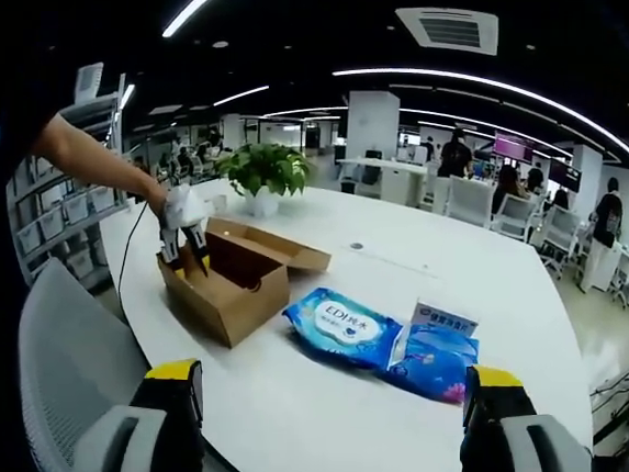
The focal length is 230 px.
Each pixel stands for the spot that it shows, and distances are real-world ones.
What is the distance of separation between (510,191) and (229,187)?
2.604 meters

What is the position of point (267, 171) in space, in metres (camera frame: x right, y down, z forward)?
(-0.177, -0.240, 0.832)

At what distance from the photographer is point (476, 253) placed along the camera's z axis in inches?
25.82

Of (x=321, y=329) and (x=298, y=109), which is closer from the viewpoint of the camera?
(x=321, y=329)

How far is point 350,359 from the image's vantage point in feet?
0.953

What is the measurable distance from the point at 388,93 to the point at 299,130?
248.7cm

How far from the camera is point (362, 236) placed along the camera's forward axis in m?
0.751

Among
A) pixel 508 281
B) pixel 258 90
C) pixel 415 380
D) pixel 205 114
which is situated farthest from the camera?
pixel 205 114

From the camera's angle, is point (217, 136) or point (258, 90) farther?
point (217, 136)

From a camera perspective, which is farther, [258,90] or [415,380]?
[258,90]

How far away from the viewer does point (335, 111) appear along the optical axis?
5536 millimetres

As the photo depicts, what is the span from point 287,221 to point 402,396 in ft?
2.372

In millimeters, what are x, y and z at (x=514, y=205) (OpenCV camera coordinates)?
(2044, -377, 1736)

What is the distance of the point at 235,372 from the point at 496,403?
336 mm

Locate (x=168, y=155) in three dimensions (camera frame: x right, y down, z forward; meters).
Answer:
(-3.942, -2.249, 5.104)

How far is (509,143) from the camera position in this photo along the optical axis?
7.081 ft

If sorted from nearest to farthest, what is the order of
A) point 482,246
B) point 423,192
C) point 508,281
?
point 508,281, point 482,246, point 423,192

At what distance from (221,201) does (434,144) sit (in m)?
5.972

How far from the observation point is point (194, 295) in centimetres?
34.3

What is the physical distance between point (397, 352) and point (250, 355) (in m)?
0.225

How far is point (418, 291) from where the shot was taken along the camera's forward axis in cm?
47.3

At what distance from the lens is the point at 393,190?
319.2cm

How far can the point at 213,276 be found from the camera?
52.4cm
